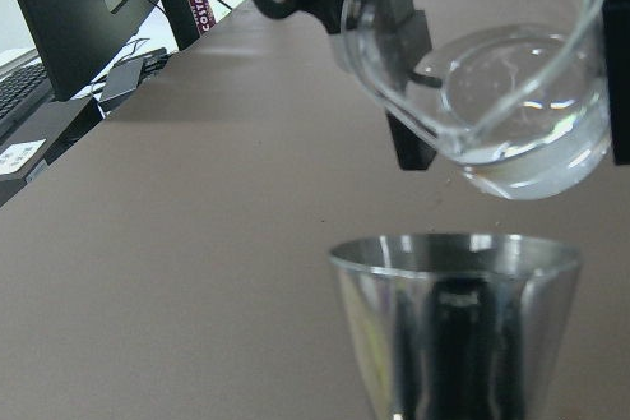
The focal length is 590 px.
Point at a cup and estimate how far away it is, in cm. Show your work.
Pixel: (473, 24)
Opposite edges: (343, 48), (601, 41)
Apparent size = √((601 − 343)² + (48 − 41)²) = 258 px
True size ≈ 5.9 cm
Distance = focal length × true size / apparent size = 590 × 5.9 / 258 = 13.5 cm
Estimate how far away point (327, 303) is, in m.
0.418
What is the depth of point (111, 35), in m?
0.861
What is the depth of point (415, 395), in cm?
14.8
